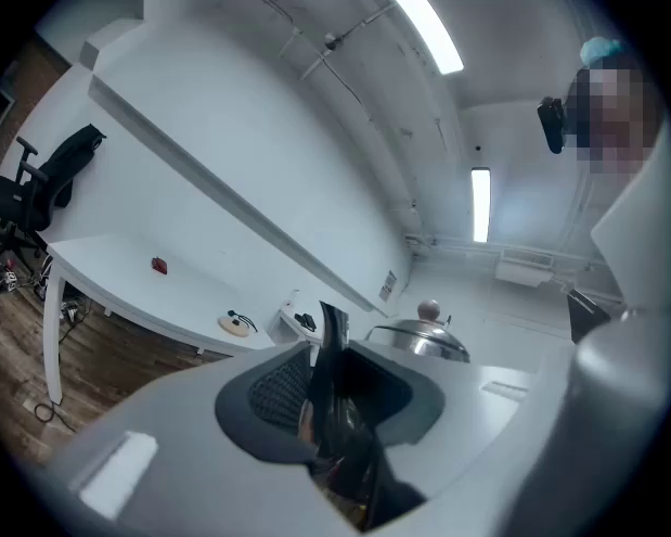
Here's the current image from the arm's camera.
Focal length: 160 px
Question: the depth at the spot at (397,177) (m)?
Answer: 2.19 metres

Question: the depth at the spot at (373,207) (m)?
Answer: 2.41 metres

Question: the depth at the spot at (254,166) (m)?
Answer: 1.21 metres

